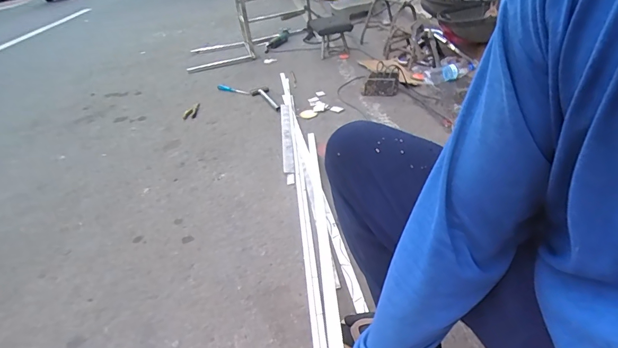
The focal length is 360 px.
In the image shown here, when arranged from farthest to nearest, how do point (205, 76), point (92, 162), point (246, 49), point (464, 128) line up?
point (246, 49), point (205, 76), point (92, 162), point (464, 128)

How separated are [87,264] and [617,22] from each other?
1127 mm

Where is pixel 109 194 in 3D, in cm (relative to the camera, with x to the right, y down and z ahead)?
(-68.6, 7.0, 124.3)

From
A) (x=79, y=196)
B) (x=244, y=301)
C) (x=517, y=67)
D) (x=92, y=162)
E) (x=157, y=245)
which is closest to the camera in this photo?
(x=517, y=67)

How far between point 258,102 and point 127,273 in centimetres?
102.8

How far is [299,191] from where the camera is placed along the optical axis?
1.160m

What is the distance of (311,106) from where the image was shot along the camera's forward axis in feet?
5.437

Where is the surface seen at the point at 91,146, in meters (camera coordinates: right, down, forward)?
(-0.914, -0.117, 1.519)

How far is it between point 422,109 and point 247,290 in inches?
41.97

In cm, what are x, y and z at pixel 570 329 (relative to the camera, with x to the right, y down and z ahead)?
(18.9, 11.2, 26.2)

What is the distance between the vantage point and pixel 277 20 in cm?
265.1

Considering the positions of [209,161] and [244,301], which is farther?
[209,161]

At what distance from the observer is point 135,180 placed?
1297 mm

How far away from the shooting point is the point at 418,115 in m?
1.513

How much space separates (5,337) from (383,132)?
0.939 metres

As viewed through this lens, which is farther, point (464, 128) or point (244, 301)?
point (244, 301)

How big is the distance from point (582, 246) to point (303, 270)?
699mm

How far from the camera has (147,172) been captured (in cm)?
132.6

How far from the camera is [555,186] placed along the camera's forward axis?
0.873 feet

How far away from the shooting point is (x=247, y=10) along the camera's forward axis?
2.437 m

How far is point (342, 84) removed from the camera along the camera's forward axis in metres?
1.790

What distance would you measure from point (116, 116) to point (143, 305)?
1.193m

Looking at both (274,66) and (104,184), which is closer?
(104,184)
